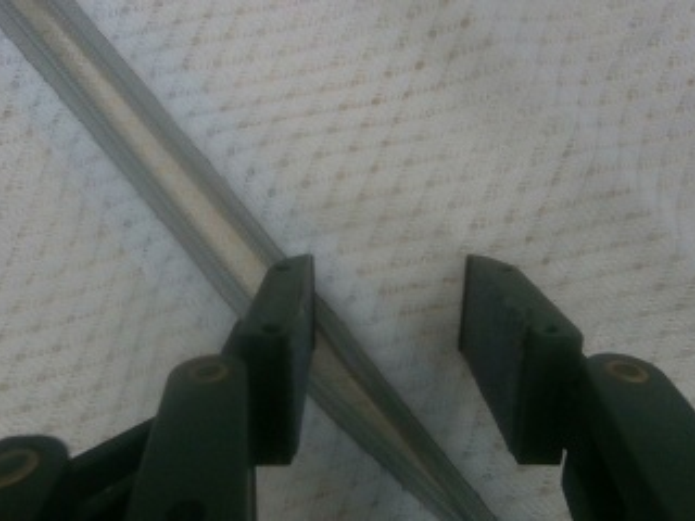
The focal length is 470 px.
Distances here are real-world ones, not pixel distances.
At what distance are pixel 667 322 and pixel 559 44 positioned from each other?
0.075 m

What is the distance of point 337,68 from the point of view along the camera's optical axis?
0.118 m

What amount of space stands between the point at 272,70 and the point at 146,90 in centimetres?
3.2

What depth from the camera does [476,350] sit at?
3.48 inches

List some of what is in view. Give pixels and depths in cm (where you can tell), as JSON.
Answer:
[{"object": "mesh", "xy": [585, 142]}, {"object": "zipper", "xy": [157, 176], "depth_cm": 11.7}]

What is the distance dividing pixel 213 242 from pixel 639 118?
0.112 metres

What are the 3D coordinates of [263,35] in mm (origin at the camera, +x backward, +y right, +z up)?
(-116, -21, 56)

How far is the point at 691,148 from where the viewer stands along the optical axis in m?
0.119

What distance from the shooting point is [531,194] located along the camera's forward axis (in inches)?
4.67

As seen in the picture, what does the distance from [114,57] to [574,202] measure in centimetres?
12.1

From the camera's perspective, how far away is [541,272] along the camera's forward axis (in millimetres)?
118

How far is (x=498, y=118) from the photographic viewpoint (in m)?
0.119

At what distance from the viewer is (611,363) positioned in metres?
0.068

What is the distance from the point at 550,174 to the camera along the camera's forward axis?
0.119m

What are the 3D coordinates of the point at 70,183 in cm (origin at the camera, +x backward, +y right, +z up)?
(-11.7, -6.9, 1.9)
